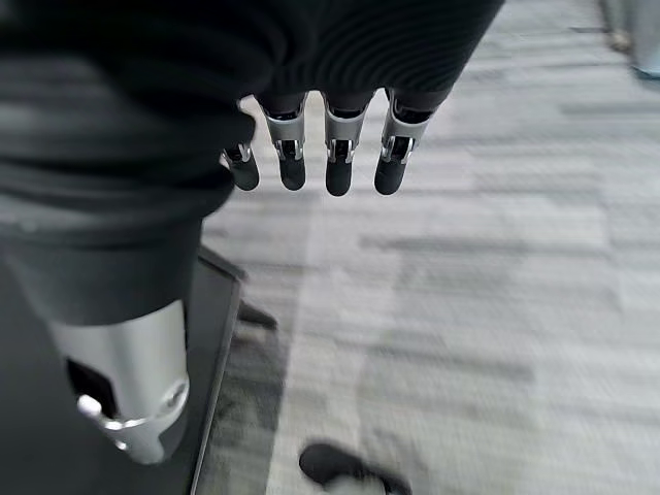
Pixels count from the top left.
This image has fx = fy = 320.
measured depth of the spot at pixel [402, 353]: 0.584 m
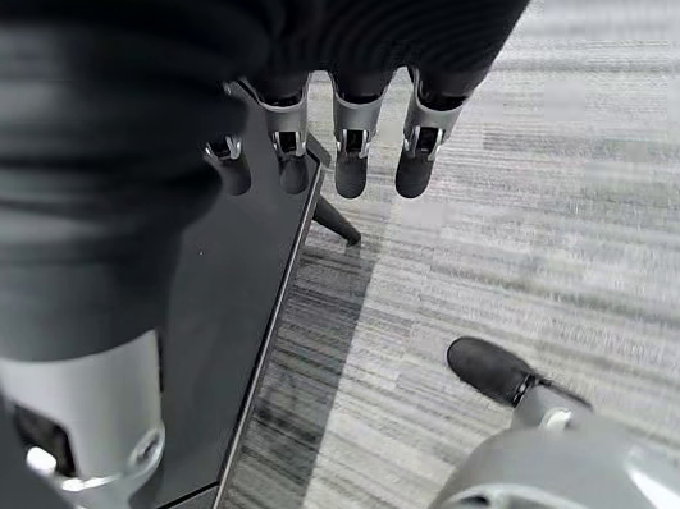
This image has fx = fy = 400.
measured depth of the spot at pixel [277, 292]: 0.435 m
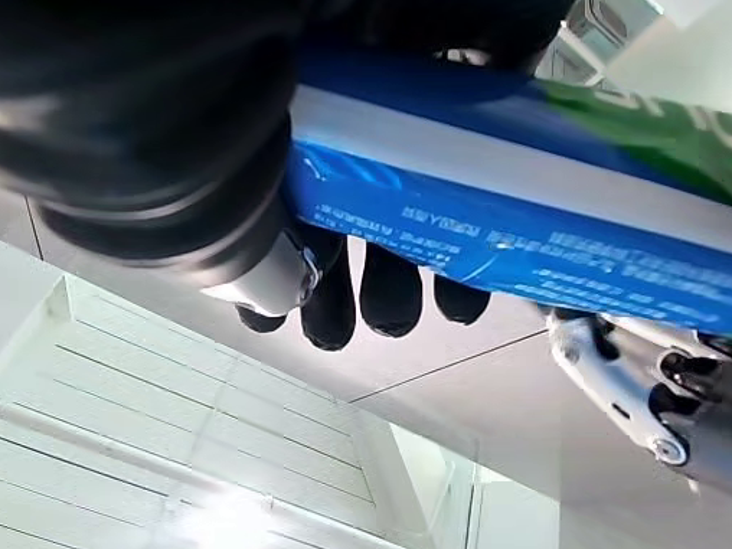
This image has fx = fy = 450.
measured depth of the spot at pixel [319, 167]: 0.086 m
